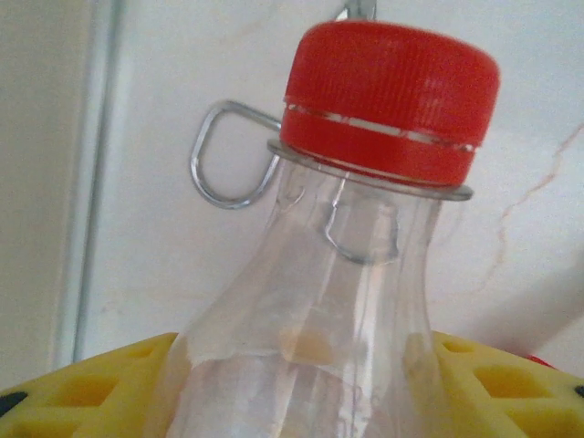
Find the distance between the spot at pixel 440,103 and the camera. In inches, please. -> 2.5
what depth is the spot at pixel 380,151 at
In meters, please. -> 0.065
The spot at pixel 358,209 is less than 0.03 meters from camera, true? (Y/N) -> N.
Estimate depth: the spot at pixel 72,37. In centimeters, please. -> 17.7
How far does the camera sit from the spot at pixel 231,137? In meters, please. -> 0.162
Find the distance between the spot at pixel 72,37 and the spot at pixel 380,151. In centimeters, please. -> 18.6
